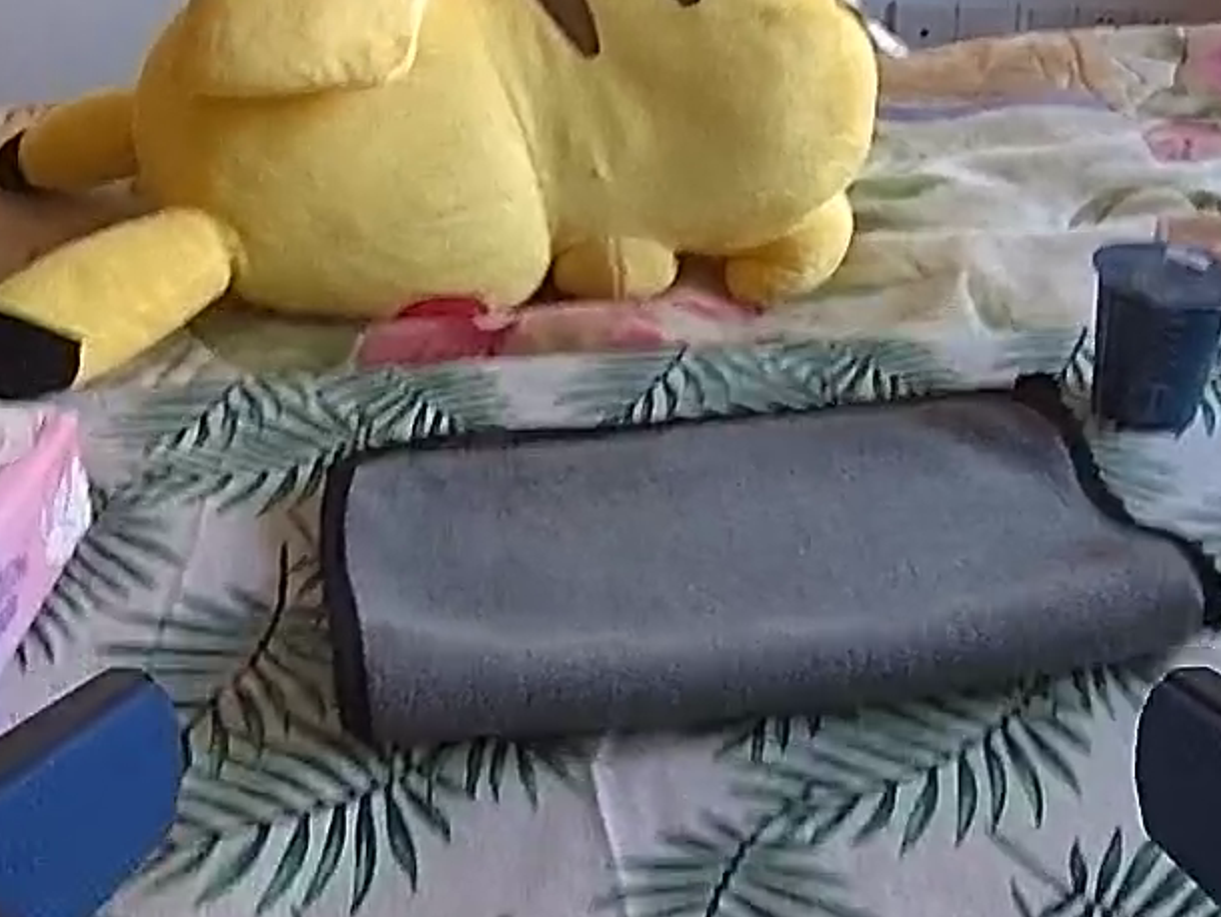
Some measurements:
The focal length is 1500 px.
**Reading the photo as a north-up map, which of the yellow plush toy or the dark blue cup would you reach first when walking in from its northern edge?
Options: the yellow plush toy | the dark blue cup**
the yellow plush toy

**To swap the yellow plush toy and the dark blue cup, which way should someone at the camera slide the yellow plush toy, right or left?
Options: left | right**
right

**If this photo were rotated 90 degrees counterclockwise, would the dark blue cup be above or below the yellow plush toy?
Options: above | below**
above

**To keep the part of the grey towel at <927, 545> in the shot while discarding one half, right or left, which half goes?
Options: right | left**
left

